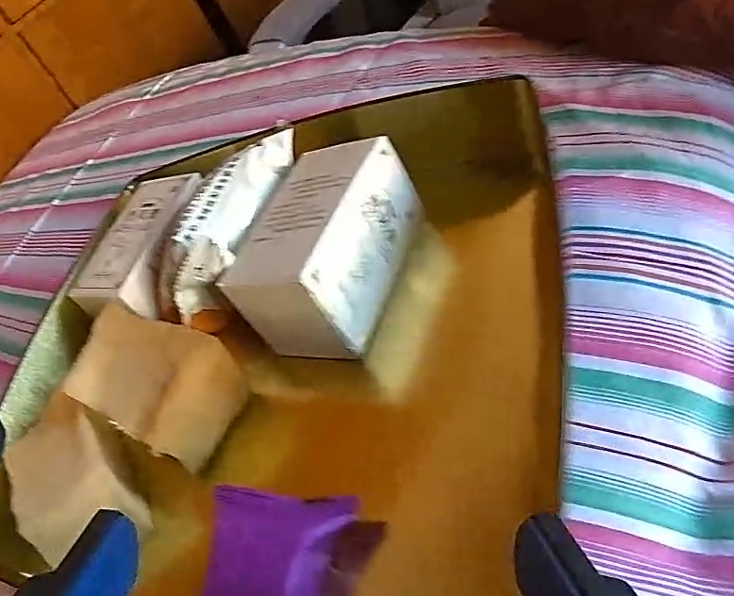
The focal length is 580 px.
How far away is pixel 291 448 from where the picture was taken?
24.3cm

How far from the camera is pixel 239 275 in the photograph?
245mm

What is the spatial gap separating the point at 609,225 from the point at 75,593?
0.843 feet

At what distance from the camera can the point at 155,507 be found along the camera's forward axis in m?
0.246

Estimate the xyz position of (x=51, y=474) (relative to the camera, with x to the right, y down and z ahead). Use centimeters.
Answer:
(-14.6, 7.9, 23.1)

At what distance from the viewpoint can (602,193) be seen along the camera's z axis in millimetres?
272

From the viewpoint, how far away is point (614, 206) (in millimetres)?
265

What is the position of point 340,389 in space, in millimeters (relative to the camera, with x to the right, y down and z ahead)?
(-12, 40, 254)

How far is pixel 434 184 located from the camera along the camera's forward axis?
0.324 meters

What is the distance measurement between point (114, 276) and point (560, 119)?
10.72 inches

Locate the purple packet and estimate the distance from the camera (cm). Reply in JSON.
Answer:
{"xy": [271, 575], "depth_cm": 17.3}

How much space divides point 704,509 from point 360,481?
13.3 centimetres

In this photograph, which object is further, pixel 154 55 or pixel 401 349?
pixel 154 55

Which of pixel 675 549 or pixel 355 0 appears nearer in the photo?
pixel 675 549

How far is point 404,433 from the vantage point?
0.751 feet

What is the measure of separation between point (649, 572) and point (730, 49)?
0.295 metres

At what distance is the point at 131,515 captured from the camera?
0.756ft

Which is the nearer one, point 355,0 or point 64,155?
point 64,155
